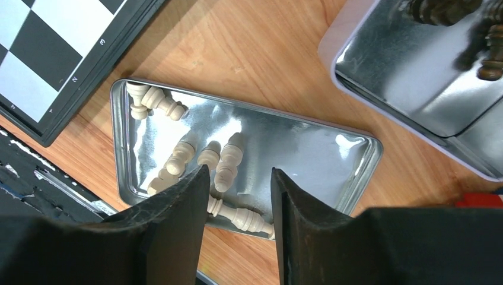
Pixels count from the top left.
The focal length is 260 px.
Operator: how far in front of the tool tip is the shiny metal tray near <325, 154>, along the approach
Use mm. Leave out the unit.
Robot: 33
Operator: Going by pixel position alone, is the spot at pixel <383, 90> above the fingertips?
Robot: yes
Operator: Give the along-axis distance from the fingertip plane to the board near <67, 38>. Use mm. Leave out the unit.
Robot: 62
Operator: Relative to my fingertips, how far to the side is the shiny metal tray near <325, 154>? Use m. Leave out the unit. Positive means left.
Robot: -0.063
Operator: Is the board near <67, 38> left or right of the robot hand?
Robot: left
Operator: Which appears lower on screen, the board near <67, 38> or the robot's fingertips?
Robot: the robot's fingertips
